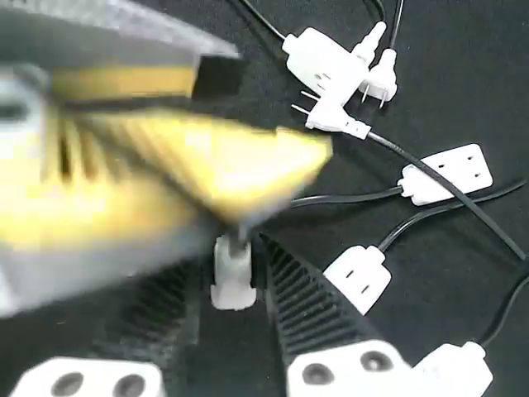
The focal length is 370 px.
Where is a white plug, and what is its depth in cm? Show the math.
Pixel: (232, 282)
Endpoints: (214, 272), (251, 272)
Apparent size = 251 - 214 = 37 px
Real size ≈ 1.2 cm
Depth = focal length · real size / apparent size = 370 · 1.2 / 37 = 12.0 cm
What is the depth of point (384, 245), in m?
0.241
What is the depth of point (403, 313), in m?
0.234
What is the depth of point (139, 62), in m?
0.099
